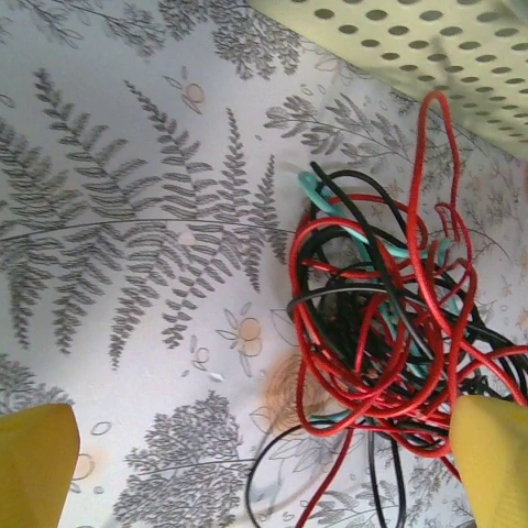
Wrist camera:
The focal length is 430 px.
The fingertips will meet the yellow basket at (517, 65) after a gripper-frame move of 12 cm to the right, 7 cm up and 15 cm forward.
